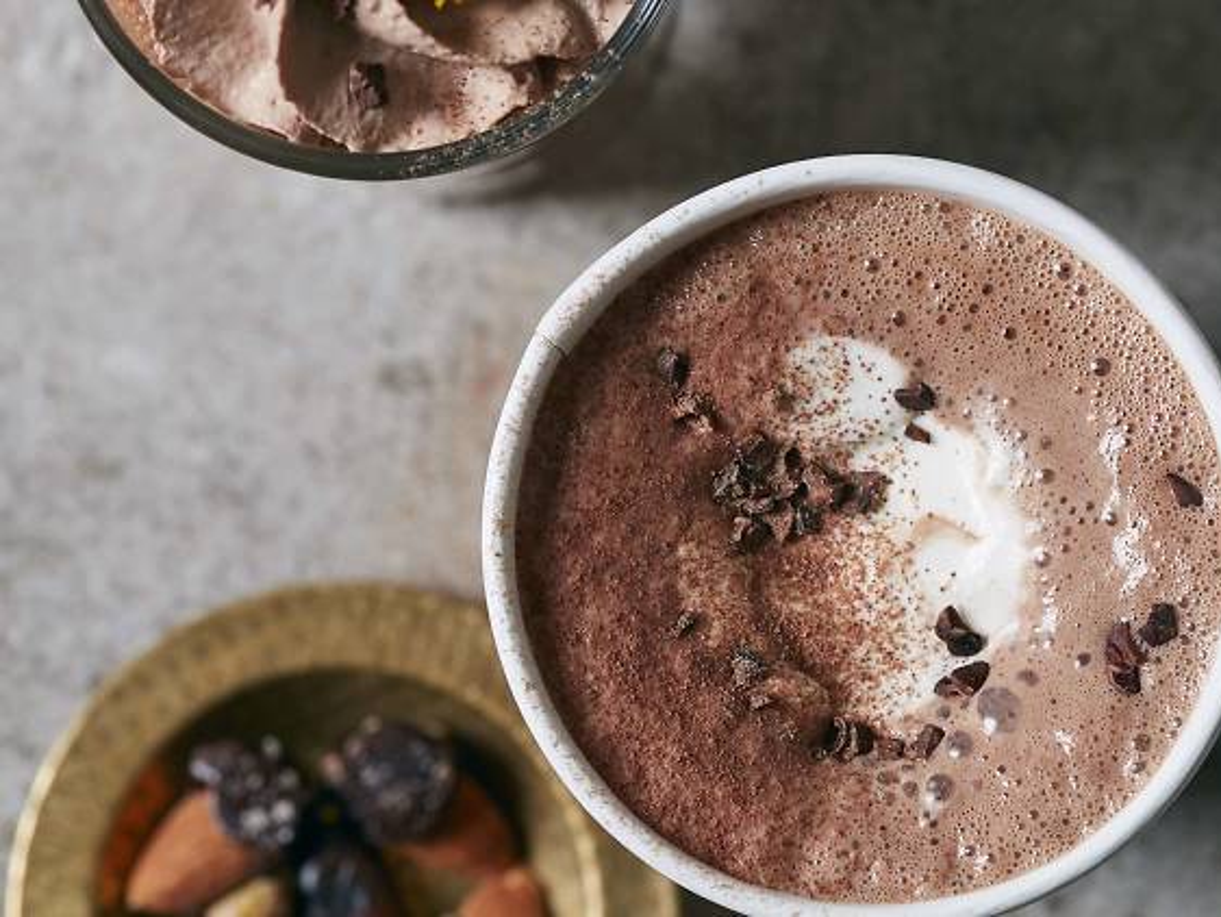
Prompt: I'm wondering how far the hot chocolate near column 874, row 550 is from the dried fruit near column 392, row 779. Roughly is fine.
Response: 9 cm

Prompt: How much is the width of the hot chocolate near column 874, row 550? Roughly is fine.
Response: 8 cm

Prompt: Which object lies further away from the lens, the hot chocolate near column 874, row 550 or the almond near column 466, row 837?
Response: the almond

